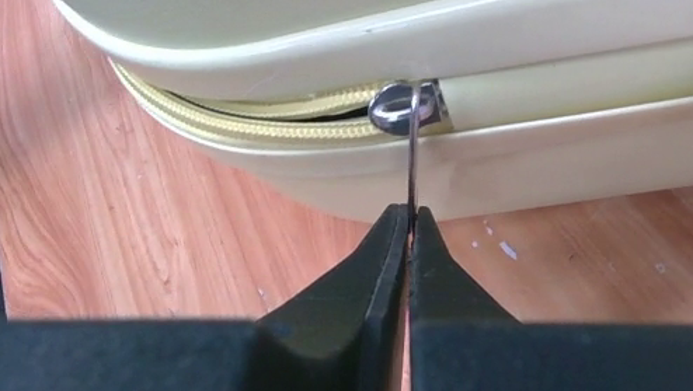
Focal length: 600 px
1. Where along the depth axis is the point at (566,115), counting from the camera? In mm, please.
127
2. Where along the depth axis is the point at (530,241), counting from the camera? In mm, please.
222
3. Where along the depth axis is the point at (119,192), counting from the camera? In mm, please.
320
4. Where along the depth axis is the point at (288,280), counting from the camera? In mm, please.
259
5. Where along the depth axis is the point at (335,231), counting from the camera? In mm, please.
259
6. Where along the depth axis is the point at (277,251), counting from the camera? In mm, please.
267
